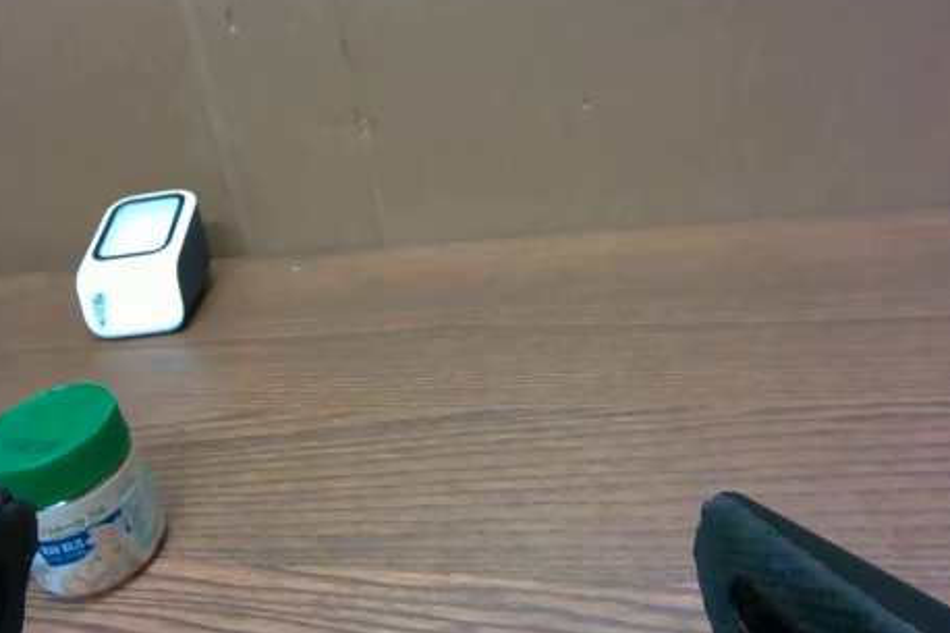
Which one is closer to the lens, the white box-shaped scanner or the jar, in this image?

I'd say the jar.

2.1 inches: is the white box-shaped scanner wider than that? Return a boolean.

True

Using depth, how far is the jar at column 59, row 455 from the white box-shaped scanner at column 142, row 279? [inches]

Somewhere around 10.7 inches.

